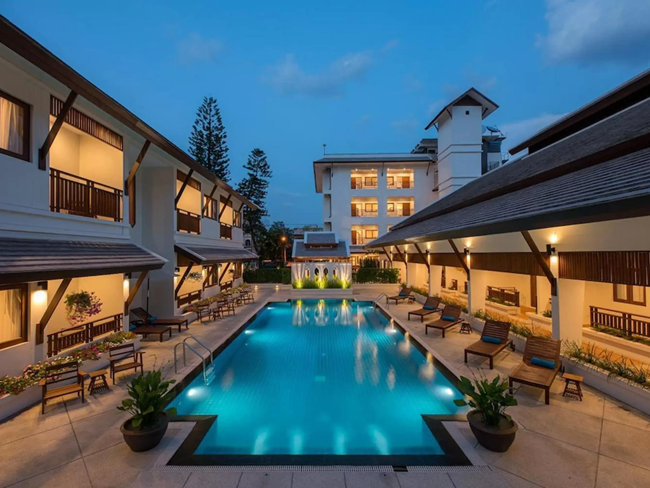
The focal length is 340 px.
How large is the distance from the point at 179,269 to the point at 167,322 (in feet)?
8.24

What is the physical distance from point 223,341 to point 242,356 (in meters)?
1.03

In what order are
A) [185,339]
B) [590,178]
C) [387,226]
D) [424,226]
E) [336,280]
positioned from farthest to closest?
[387,226], [336,280], [424,226], [185,339], [590,178]

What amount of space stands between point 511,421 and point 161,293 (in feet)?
43.2

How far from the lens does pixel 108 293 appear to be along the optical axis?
37.5ft

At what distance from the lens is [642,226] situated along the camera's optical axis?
656cm

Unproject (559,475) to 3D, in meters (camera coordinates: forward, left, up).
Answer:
(4.64, -3.23, -3.19)

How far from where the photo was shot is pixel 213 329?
1370cm

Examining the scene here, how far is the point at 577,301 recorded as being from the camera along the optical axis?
8.75 metres

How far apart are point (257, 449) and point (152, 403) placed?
2.00 m

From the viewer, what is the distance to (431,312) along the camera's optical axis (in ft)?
49.2

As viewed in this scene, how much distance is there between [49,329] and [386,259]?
27.2m

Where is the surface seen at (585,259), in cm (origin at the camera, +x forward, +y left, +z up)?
(788, -612, -37)

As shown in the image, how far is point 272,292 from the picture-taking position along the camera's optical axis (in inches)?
991

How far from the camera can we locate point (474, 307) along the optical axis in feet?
45.8

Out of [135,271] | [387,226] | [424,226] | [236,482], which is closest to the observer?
[236,482]

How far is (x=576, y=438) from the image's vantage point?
18.1 ft

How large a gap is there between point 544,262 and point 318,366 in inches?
274

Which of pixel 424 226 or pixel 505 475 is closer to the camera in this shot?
pixel 505 475

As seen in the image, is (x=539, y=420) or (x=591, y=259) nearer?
(x=539, y=420)

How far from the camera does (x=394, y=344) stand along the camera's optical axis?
40.1 ft

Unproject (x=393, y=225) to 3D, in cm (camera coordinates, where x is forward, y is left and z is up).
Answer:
(3424, -695, 189)
